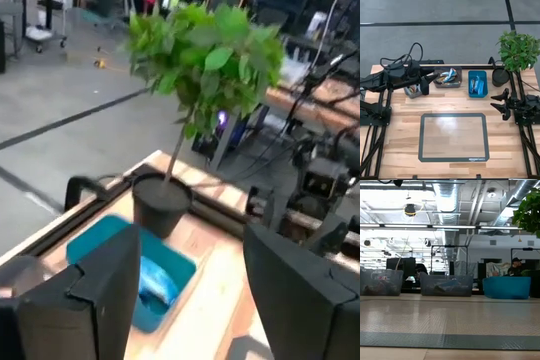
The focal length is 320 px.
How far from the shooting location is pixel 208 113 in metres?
0.501

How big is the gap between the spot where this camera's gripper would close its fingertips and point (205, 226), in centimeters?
62.3

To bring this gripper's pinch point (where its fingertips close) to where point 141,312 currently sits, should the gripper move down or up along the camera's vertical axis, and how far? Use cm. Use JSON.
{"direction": "down", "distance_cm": 17.2}

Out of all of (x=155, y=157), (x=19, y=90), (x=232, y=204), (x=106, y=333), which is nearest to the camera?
(x=106, y=333)

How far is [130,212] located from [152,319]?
0.860 feet

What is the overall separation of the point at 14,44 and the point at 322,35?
308.6 cm

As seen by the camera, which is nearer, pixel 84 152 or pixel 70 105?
pixel 84 152

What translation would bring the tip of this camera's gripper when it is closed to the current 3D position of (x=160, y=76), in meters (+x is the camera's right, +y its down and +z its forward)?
(-0.035, -0.175, 0.376)

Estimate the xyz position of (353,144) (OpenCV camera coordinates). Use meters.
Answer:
(0.271, -0.055, 0.517)

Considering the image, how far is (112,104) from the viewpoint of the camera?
3.156 meters

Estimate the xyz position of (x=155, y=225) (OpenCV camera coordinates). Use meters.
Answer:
(-0.046, 0.084, 0.595)

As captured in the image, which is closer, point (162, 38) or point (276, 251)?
point (276, 251)

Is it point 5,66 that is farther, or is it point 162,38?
point 5,66

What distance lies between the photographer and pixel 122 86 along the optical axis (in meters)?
3.636

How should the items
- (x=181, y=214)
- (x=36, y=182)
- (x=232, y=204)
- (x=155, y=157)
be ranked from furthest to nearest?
1. (x=36, y=182)
2. (x=155, y=157)
3. (x=232, y=204)
4. (x=181, y=214)

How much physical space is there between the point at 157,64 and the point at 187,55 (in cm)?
6.1

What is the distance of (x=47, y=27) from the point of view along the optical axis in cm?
386.5

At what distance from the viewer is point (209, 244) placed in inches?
26.86

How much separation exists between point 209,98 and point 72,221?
0.343 meters

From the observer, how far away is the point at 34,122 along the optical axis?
2502mm

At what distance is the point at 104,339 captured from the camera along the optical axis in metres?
0.064

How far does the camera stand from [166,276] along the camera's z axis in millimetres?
543

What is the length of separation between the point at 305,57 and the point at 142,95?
66.39 inches

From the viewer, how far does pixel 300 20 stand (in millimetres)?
3364

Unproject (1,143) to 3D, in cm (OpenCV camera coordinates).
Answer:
(-122.8, -25.0, 216.3)

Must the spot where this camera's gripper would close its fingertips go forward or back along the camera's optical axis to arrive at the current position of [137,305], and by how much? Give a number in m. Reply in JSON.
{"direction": "forward", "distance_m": 0.350}

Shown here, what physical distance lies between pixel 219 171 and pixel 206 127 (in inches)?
74.43
